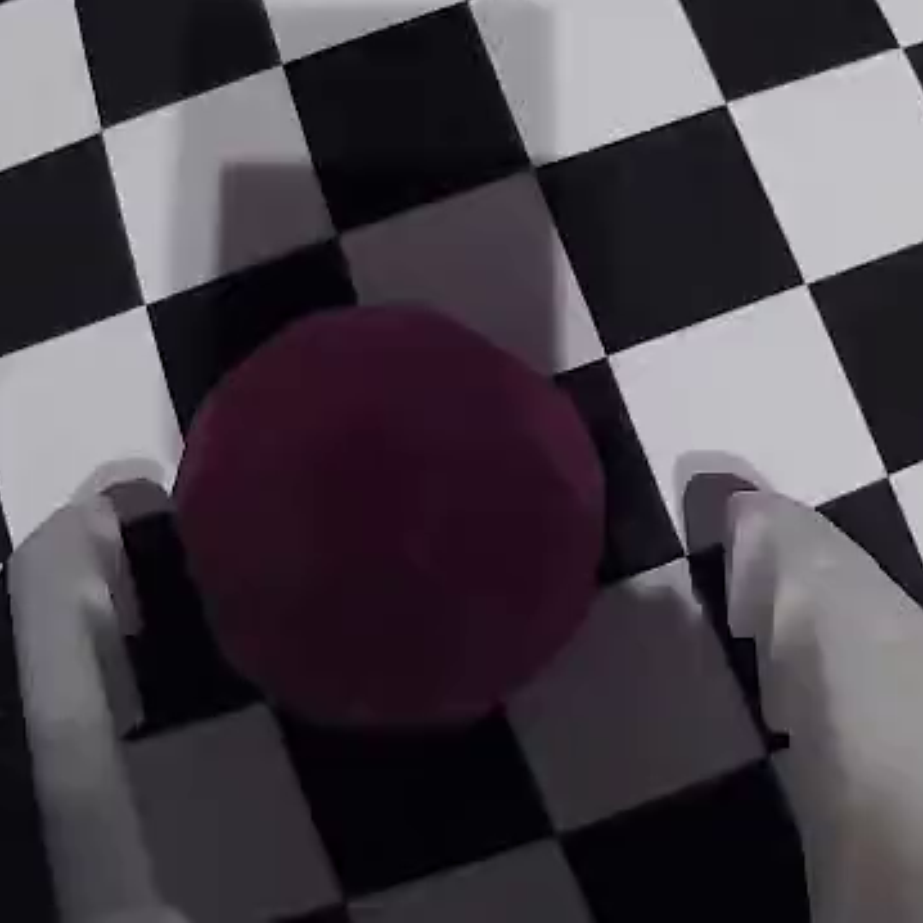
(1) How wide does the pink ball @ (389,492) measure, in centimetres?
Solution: 3.3 centimetres
